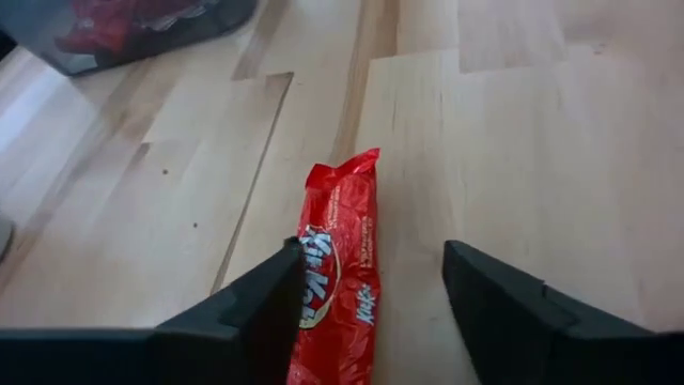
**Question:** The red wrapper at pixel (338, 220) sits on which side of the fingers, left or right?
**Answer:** left

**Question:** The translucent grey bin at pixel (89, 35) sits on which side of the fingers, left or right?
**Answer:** left

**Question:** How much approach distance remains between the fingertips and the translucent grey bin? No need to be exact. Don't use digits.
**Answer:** one hundred seventy-four millimetres

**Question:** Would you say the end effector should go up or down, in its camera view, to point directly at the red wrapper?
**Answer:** up

